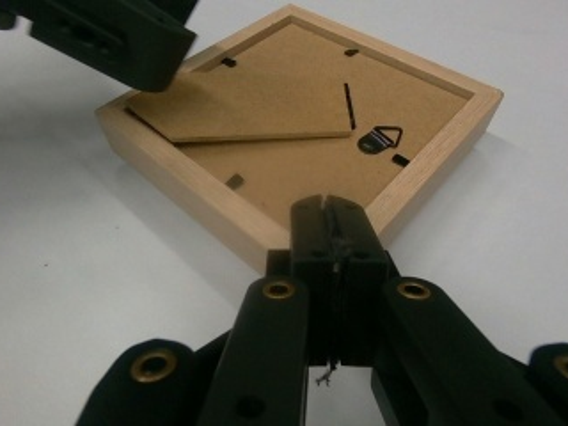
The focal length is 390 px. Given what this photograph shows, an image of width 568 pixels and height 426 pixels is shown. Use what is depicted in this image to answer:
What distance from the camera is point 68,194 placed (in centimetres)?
17.1

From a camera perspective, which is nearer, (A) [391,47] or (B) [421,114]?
(B) [421,114]

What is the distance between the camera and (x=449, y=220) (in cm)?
15.8

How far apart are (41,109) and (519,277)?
0.24m

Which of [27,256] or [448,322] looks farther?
[27,256]

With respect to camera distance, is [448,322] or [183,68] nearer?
[448,322]

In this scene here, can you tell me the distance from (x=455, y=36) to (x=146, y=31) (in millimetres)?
204

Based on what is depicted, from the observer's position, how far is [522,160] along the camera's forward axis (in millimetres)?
177

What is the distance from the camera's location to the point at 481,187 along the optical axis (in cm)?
16.8

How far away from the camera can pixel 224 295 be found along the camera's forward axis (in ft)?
0.46

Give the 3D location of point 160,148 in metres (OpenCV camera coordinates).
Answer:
(-0.046, -0.024, 0.143)

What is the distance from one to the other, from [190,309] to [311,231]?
74 mm

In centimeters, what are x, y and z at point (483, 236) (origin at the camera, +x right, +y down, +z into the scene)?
(7.9, 1.0, 15.2)

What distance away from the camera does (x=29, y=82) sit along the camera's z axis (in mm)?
223

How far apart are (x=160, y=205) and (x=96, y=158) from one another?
4.6 cm

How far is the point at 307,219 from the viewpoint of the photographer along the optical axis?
8.8cm

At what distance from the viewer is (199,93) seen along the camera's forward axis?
0.533 feet

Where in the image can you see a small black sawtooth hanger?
(380, 141)
